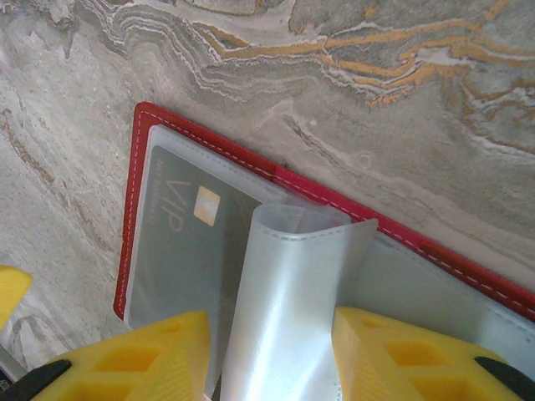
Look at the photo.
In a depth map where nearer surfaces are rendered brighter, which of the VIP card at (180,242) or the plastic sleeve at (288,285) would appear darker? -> The VIP card.
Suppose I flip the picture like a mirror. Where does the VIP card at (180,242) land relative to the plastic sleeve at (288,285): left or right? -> Right.
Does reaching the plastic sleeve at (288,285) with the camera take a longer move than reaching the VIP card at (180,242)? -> No.
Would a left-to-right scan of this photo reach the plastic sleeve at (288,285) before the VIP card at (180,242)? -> No.
